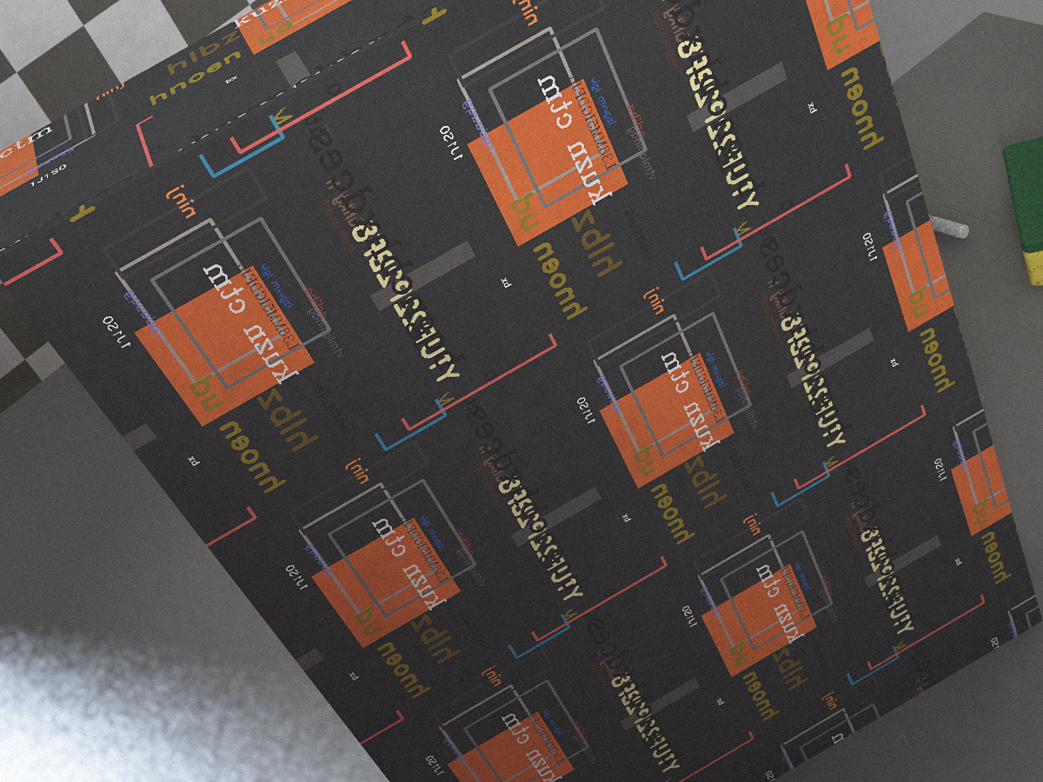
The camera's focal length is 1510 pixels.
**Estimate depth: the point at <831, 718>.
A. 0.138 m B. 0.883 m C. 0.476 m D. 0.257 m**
C. 0.476 m

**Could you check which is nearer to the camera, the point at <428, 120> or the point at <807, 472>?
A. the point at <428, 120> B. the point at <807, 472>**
A. the point at <428, 120>

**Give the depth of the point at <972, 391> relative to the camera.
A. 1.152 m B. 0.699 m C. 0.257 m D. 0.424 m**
D. 0.424 m

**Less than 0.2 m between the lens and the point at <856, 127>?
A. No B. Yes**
A. No

